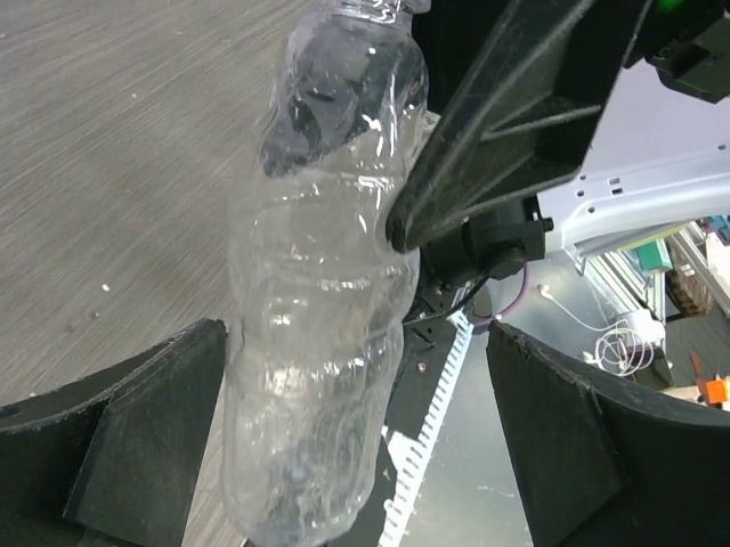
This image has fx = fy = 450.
Q1. I need the actual distance from point (132, 466) to point (413, 45), not the on-screen one. A rough figure will do.
A1. 16 cm

Q2. which one closer to camera, point (132, 466) or point (413, 45)?
A2. point (132, 466)

Q3. What distance separates point (30, 361) from the camera? A rough figure will do.
A3. 27 cm

Q4. What distance is point (25, 414) from the camera at? A rough figure will do.
A4. 7 cm

Q5. Distance of point (491, 345) from the lens? A rough figure will do.
A5. 14 cm

Q6. Roughly how far is point (519, 259) from point (63, 419) in the actual scene? A rough figure will do.
A6. 40 cm

Q7. So how far away from us is point (63, 419) in this picture? A rough figure will do.
A7. 7 cm

Q8. Find the distance between point (519, 259) and the camera. A rough figure will do.
A8. 42 cm

